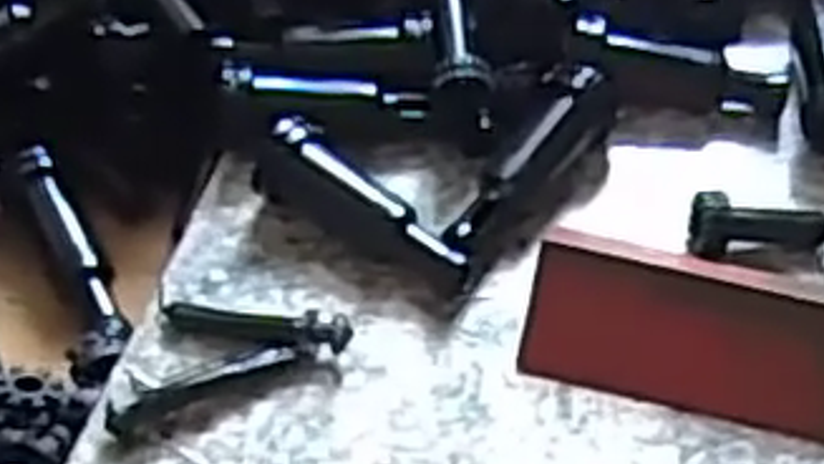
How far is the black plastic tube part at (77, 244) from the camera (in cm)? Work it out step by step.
Edge pixels: (18, 152), (124, 341)
True span ≈ 6.2 cm
Span in the image = √((124 − 18)² + (341 − 152)²) = 217 px
Focal length ≈ 1540 px
Depth = focal length × true span ÷ span in the image = 1540 × 6.2 ÷ 217 = 44.0 cm
